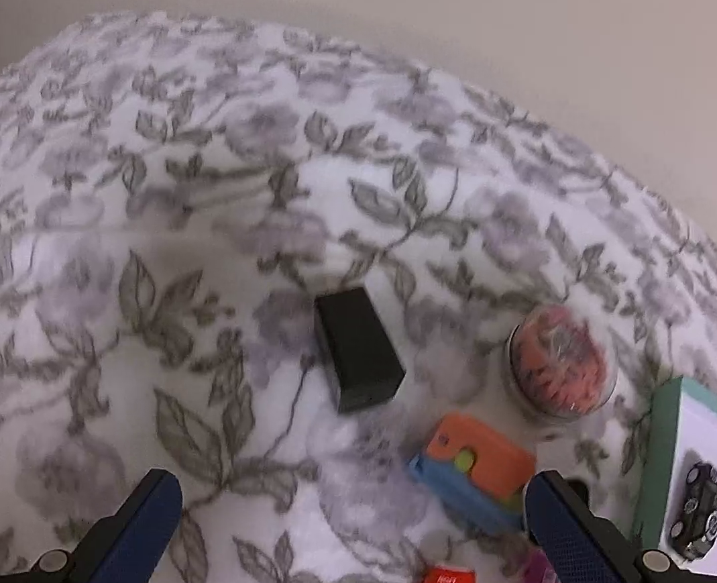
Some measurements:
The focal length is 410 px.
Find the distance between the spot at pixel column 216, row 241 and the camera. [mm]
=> 248mm
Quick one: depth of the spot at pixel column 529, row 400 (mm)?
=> 211mm
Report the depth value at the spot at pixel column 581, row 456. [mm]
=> 210mm
